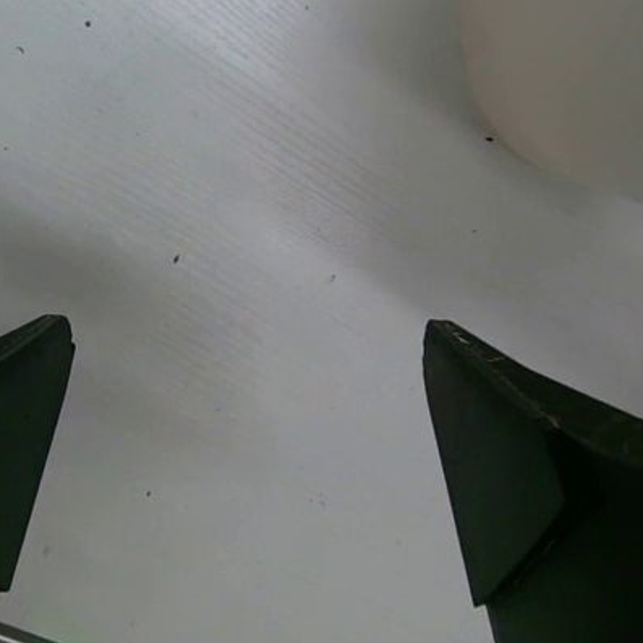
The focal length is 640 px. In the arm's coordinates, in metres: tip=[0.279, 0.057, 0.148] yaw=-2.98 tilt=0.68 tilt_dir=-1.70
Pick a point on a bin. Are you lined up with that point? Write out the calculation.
Bin: pixel (635, 29)
Going straight down, the gripper lands at: (186, 226)
Error right in the image: about 0.116 m
Error up in the image: about 0.072 m
Image right, in the arm's axes = (cos(yaw), sin(yaw)) = (cos(-2.98), sin(-2.98)) = (-0.987, -0.161)
Image up, in the arm's axes = (-sin(yaw), cos(yaw)) = (0.161, -0.987)
Move = error right * image right + error up * image up = 0.116 * (-0.987, -0.161) + 0.072 * (0.161, -0.987) = (-0.103, -0.090) m
Target = tip + move = (0.279, 0.057) + (-0.103, -0.090) = (0.176, -0.033) m
Distance to move = sqrt((-0.103)^2 + (-0.090)^2) = 0.137 m
Lined up (within 0.02 m)? 0.137 >= 0.02, so no
